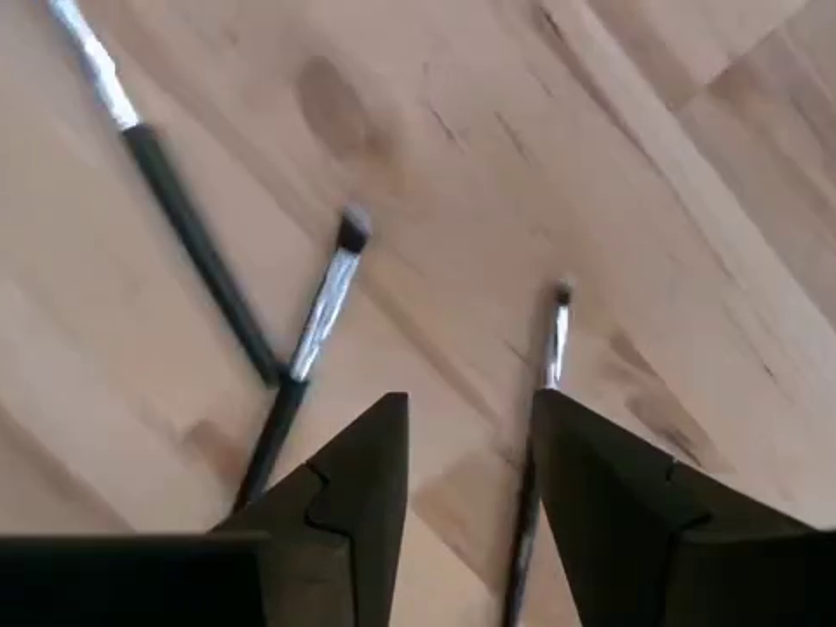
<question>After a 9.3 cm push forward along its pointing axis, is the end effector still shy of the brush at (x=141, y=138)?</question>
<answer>no</answer>
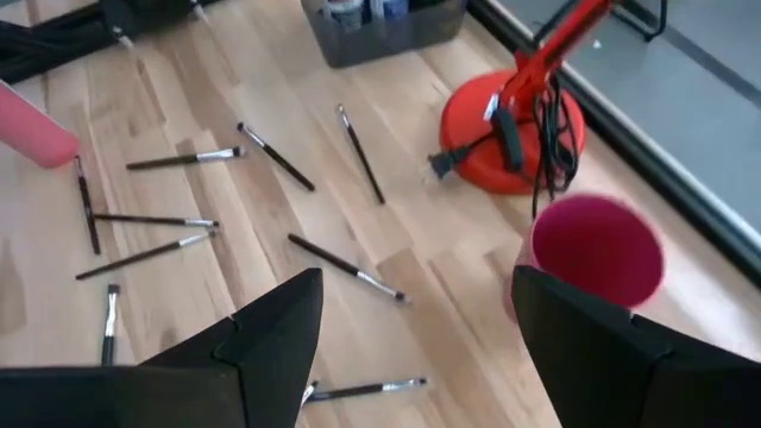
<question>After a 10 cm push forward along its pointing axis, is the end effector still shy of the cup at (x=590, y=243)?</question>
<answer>yes</answer>
